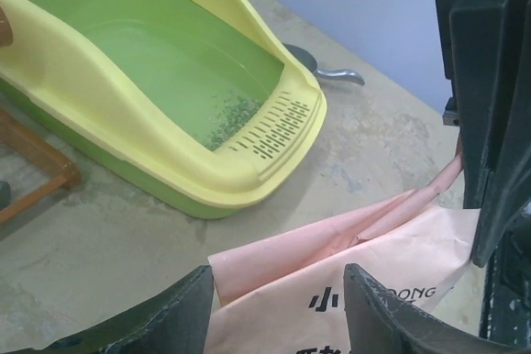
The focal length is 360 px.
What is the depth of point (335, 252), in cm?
16.4
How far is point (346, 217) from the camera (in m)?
0.163
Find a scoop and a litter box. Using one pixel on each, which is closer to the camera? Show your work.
Scoop: at (335, 76), depth ≈ 62.6 cm
Litter box: at (171, 85), depth ≈ 49.8 cm
Comparison: 49.8 < 62.6
Closer to the camera: litter box
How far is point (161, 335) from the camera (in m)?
0.086
